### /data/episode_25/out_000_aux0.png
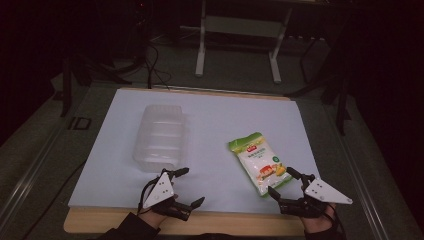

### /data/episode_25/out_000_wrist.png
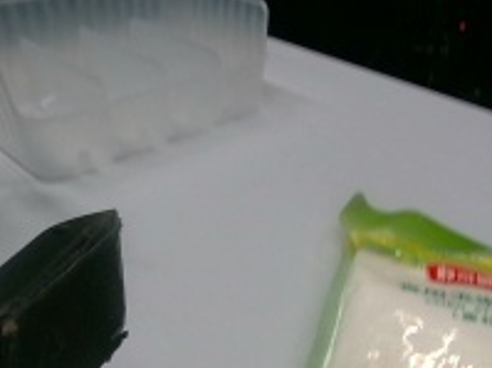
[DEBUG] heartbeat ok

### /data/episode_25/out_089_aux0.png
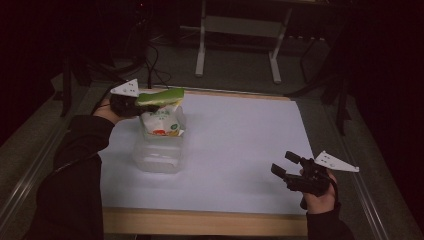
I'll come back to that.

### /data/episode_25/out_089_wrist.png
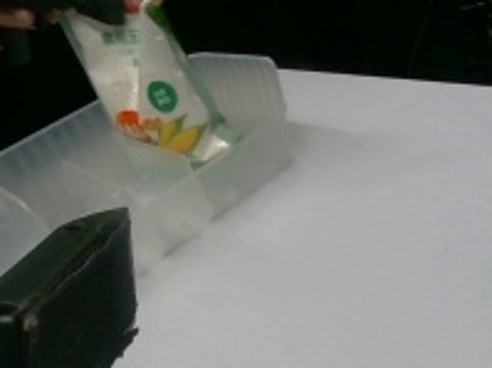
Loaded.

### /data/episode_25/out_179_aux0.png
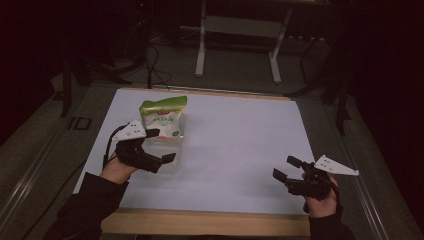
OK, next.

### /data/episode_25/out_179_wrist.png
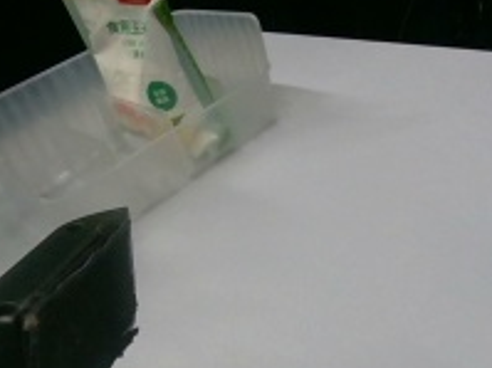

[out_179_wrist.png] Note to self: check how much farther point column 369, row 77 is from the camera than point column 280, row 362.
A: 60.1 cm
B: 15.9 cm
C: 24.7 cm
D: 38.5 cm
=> C: 24.7 cm
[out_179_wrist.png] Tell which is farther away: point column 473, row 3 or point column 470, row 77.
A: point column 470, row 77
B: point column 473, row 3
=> B: point column 473, row 3
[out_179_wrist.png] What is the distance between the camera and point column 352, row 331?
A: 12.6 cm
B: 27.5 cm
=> B: 27.5 cm
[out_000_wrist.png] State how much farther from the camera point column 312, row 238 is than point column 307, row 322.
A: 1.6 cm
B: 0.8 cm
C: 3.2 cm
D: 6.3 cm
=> D: 6.3 cm
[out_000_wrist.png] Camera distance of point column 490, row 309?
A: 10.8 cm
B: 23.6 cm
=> B: 23.6 cm
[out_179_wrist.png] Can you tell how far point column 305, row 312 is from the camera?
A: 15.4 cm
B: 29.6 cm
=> B: 29.6 cm
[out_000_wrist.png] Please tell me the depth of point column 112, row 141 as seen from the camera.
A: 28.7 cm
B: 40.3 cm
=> B: 40.3 cm
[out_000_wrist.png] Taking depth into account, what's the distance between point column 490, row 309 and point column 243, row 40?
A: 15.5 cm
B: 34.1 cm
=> B: 34.1 cm
